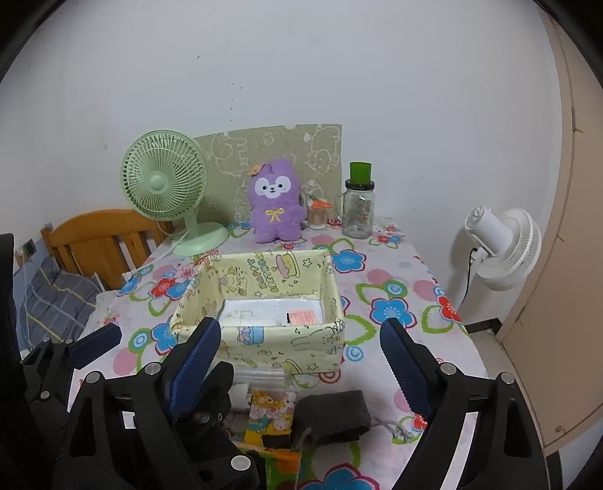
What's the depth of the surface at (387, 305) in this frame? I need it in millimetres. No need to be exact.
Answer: 369
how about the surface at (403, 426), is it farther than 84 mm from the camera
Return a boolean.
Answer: true
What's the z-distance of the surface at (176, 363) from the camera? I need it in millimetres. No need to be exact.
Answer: 72
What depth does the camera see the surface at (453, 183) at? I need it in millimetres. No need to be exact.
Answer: 611
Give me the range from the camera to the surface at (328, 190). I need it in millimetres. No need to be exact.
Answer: 648
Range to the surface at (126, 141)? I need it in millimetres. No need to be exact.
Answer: 533
